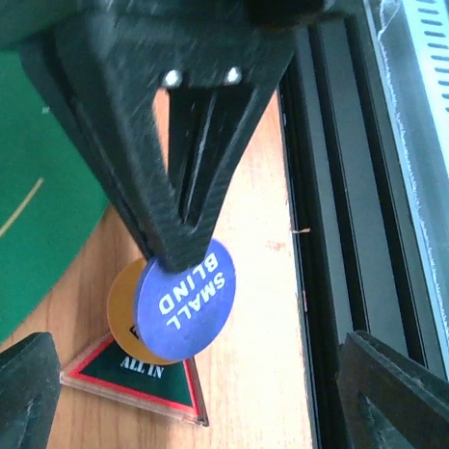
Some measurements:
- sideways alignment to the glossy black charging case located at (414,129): Not in view.
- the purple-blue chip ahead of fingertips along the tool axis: 4.0 cm.
